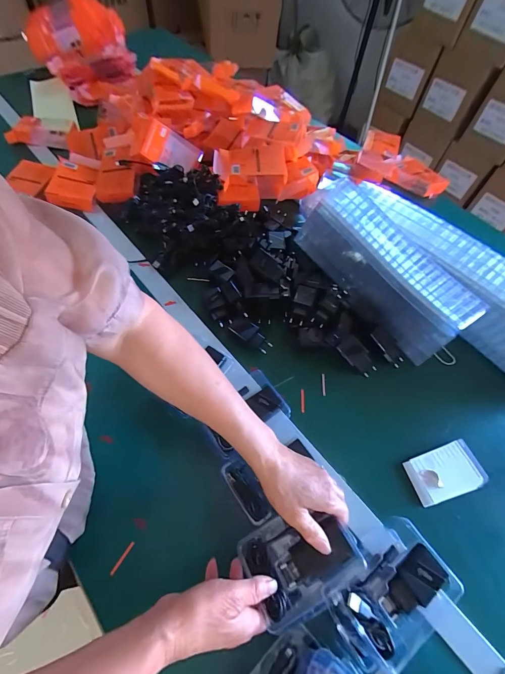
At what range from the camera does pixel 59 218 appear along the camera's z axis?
0.762 ft

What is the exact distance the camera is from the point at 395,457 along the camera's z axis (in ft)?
1.542

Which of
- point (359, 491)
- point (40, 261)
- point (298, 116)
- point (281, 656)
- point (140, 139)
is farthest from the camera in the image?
point (298, 116)

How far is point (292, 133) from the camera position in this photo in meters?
0.772

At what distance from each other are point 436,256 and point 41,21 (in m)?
1.415

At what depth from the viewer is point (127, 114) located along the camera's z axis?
0.751 metres

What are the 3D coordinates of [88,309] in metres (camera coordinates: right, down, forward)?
(-0.125, -0.021, 0.229)

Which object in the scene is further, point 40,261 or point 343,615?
point 343,615

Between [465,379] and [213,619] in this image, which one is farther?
[465,379]

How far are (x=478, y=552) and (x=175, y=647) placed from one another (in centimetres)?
40.7

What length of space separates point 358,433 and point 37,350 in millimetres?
458

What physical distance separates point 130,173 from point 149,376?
22.62 inches

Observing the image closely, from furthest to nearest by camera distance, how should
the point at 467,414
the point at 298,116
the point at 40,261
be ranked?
the point at 298,116 → the point at 467,414 → the point at 40,261

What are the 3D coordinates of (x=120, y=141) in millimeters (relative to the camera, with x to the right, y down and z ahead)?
(-307, -457, 702)

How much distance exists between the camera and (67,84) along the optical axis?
94.2cm

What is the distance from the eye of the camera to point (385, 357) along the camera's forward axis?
1.764ft

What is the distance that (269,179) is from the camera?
683 mm

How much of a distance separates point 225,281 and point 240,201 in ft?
0.669

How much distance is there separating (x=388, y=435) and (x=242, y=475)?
249mm

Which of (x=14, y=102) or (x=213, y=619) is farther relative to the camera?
(x=14, y=102)

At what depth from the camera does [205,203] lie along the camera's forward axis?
2.165 feet

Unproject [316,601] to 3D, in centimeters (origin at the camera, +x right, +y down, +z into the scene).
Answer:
(7.4, 30.7, 34.9)

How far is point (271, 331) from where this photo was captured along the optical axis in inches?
21.68
